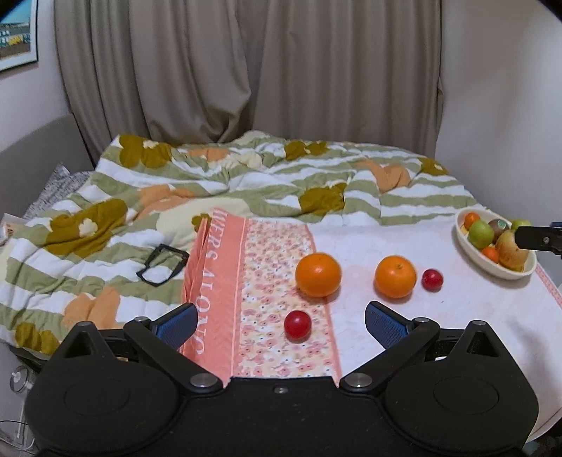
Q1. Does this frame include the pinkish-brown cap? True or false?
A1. false

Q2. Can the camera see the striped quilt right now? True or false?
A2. true

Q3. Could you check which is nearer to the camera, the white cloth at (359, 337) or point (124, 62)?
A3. the white cloth at (359, 337)

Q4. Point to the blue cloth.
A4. no blue cloth in this image

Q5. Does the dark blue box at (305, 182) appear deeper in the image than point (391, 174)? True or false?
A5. not found

